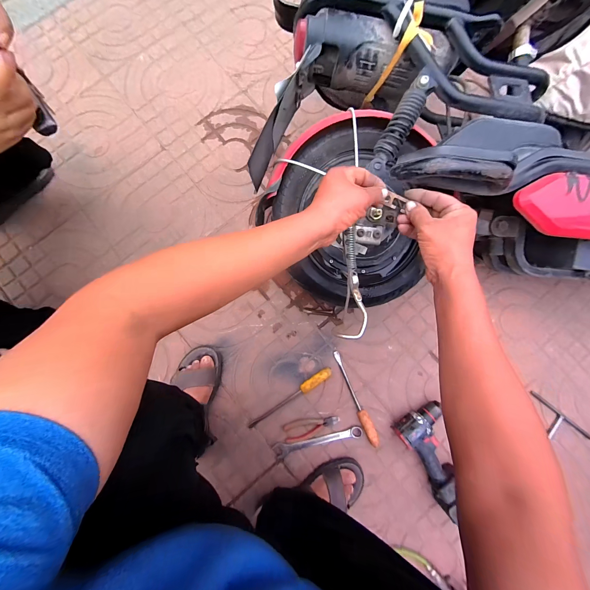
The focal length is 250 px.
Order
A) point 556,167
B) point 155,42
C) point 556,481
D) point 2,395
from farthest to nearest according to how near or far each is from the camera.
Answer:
point 155,42 → point 556,167 → point 556,481 → point 2,395

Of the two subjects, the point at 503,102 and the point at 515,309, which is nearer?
the point at 503,102

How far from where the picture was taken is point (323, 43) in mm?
461

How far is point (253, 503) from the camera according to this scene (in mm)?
649

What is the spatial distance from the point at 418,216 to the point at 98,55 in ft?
3.685

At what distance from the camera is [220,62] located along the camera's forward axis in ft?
2.631

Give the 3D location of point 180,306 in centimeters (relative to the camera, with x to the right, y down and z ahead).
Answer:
(-11.4, 1.1, 25.2)

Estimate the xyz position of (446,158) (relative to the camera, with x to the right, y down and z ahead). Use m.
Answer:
(0.210, -0.190, 0.351)

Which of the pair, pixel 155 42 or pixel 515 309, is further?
pixel 155 42

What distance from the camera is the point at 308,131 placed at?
0.479 meters

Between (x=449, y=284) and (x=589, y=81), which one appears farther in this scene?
(x=589, y=81)

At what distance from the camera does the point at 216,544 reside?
0.216m

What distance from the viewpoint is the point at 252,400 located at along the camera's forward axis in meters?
0.685

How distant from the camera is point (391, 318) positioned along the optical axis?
713 mm

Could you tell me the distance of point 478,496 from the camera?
0.266 m

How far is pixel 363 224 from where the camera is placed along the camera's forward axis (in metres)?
0.463

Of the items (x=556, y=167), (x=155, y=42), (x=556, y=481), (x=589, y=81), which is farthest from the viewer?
(x=155, y=42)

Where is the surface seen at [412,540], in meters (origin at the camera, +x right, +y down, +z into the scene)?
(0.312, 0.653, 0.672)

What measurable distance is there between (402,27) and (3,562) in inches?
28.34

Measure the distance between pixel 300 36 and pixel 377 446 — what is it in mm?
918

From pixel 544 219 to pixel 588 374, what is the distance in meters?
0.635

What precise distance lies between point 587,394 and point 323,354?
783 mm

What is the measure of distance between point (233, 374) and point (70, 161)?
30.96 inches
